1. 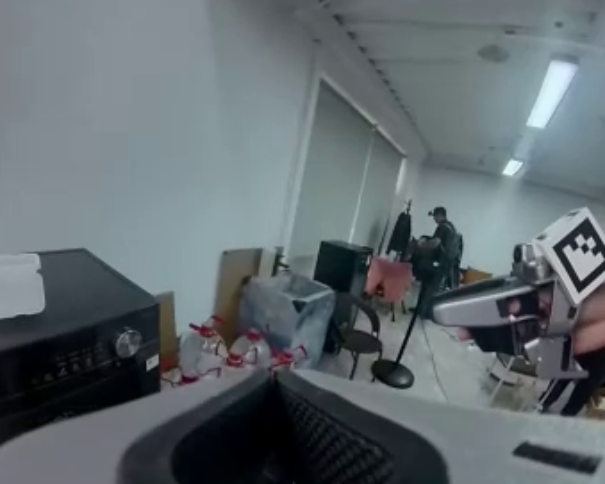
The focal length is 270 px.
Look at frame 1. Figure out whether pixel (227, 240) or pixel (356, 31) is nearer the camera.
Pixel (227, 240).
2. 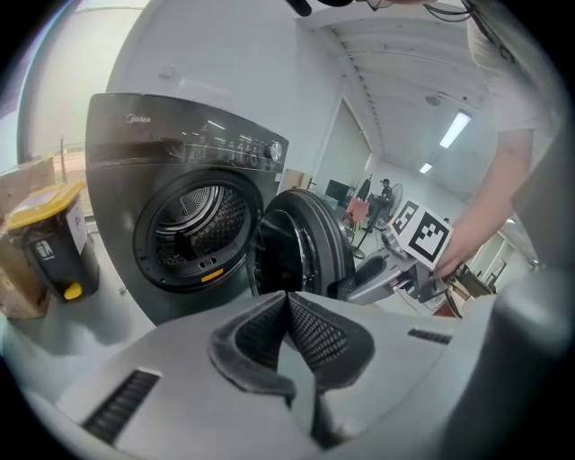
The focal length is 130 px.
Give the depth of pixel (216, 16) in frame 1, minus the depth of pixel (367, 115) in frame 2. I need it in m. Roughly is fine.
-1.2 metres.
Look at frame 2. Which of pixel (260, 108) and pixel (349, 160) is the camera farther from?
Pixel (349, 160).
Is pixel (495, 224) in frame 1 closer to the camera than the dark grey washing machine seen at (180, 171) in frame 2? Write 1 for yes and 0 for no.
0
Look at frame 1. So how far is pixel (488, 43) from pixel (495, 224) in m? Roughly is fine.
~4.4 metres.
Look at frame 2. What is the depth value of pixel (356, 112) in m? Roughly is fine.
~2.3 metres.
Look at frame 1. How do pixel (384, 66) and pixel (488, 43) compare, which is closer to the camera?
Pixel (488, 43).
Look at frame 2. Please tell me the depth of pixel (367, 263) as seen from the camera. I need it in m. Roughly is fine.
~0.2 metres.
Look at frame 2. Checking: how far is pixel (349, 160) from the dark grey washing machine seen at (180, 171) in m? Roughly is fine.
~3.9 metres.
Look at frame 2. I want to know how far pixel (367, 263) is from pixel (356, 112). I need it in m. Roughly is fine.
~3.6 metres.
